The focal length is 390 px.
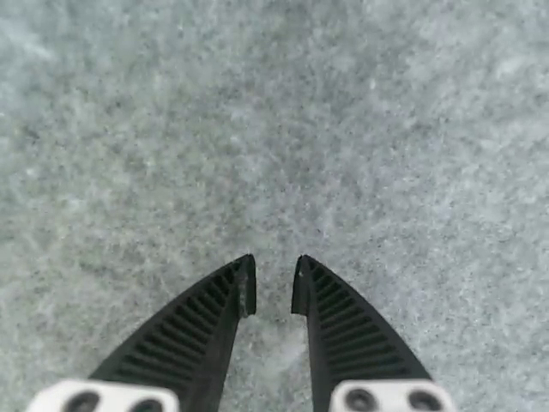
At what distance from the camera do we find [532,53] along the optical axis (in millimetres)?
125

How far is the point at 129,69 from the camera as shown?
12.0 cm

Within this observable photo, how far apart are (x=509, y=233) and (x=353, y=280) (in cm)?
5.5

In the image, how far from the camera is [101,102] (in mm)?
121

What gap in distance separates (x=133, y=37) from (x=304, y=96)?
5.5 cm

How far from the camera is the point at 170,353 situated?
0.279 feet

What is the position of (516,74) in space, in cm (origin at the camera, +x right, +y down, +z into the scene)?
(8.0, -4.1, 12.6)

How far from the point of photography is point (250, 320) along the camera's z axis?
0.428 feet

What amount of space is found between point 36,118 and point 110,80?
26mm

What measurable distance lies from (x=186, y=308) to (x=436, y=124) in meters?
0.096

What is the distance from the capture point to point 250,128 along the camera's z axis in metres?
0.123

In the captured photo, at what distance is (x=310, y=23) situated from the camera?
121 millimetres

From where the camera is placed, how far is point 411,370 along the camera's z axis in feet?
0.269

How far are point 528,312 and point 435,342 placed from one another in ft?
0.113

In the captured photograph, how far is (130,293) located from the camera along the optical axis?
0.418 feet

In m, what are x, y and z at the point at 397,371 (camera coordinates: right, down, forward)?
(0.027, 0.035, 0.082)

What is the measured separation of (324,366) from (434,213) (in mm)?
71

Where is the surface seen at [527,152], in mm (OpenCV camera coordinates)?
(86, -16, 130)
